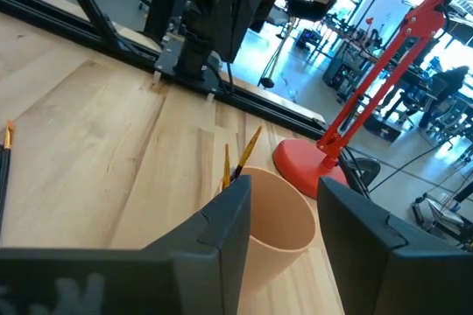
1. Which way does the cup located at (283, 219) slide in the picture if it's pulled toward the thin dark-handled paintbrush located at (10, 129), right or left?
left
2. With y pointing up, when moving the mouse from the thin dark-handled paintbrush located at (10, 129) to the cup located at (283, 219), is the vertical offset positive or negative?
negative
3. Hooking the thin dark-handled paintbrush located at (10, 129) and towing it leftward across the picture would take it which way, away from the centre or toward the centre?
away from the centre
